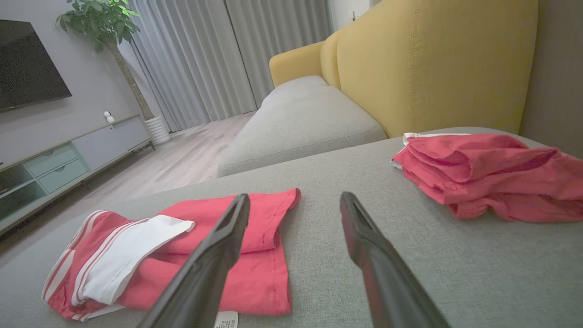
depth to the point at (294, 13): 127 in
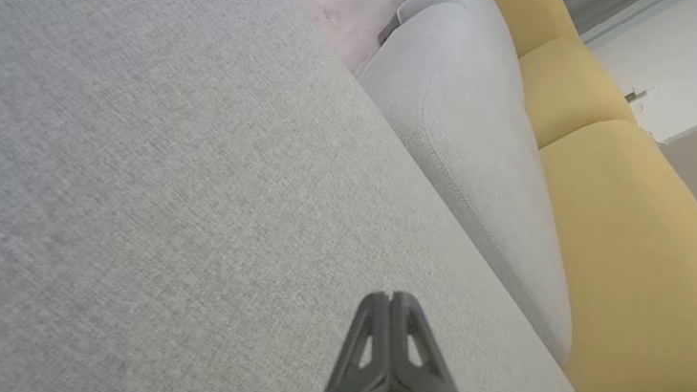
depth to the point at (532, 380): 16 in
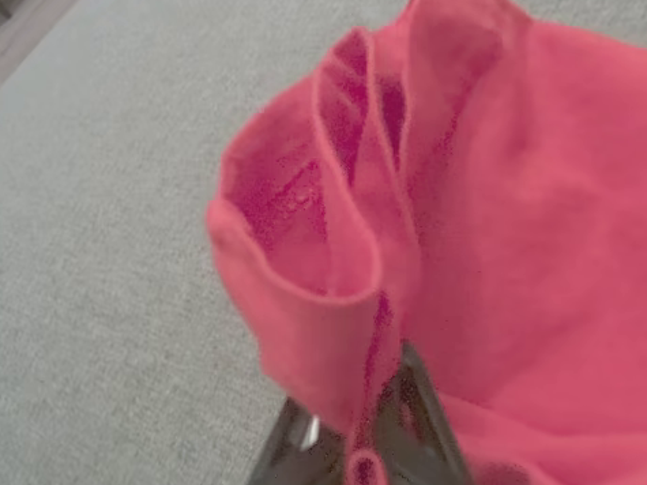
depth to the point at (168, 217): 10 in
